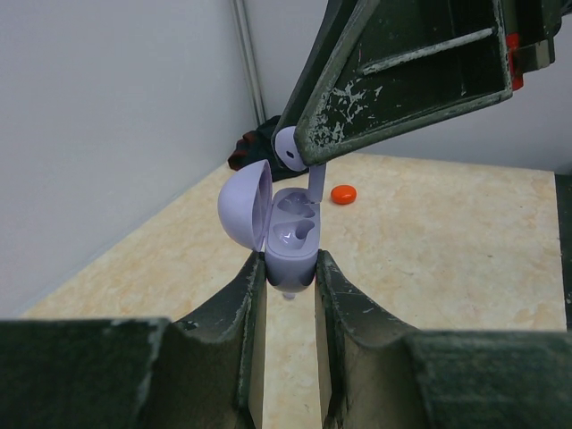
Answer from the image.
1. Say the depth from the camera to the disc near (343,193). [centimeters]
65.9 cm or so.
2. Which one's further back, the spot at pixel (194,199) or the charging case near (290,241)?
That would be the spot at pixel (194,199).
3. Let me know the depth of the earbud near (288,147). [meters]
Roughly 0.122 m from the viewpoint.
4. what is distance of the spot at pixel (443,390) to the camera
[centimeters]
It's about 3.2 cm away.
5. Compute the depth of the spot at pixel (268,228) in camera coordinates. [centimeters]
The spot at pixel (268,228) sits about 13.4 cm away.
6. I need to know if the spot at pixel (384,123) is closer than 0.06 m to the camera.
No.
